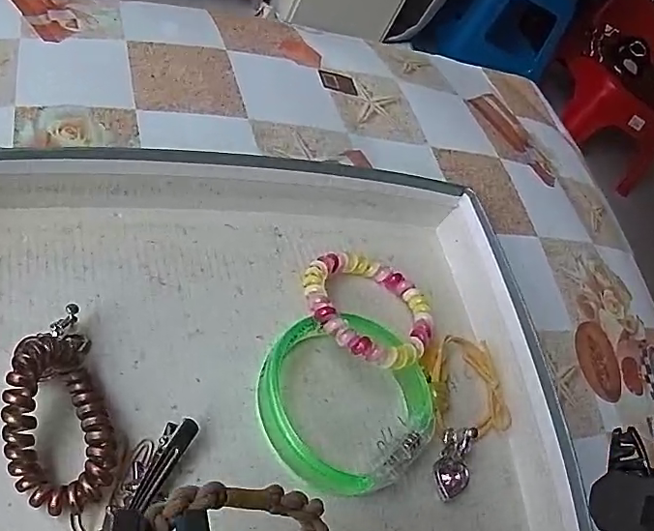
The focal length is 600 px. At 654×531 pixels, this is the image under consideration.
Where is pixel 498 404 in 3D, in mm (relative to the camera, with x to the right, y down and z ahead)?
(87, 64, 283)

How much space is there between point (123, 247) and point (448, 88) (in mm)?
312

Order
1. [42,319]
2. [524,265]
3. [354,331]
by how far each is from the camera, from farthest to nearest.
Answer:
[524,265], [354,331], [42,319]

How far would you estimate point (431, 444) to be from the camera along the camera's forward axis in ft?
0.839

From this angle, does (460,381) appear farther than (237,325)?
Yes

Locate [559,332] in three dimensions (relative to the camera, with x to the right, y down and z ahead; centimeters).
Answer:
(14.6, 3.5, 35.0)

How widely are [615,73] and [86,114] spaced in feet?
5.738

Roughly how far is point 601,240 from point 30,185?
1.291ft

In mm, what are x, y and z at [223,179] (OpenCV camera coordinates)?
(-45, -39, 265)

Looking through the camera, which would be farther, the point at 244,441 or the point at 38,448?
the point at 244,441

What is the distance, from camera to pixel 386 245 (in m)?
0.315

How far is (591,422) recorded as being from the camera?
0.324 meters

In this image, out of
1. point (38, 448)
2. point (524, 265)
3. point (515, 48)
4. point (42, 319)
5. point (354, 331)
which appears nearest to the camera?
point (38, 448)

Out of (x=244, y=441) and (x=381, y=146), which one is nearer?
(x=244, y=441)

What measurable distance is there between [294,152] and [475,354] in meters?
0.144

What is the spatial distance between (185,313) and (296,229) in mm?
80

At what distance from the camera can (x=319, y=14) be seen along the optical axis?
4.539ft

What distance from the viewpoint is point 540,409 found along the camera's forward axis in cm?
27.0

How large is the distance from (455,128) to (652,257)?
1.656 m

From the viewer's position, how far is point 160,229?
25.8cm

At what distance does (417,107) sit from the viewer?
413 mm

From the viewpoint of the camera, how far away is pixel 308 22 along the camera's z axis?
4.594ft

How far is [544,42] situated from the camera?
1.595m
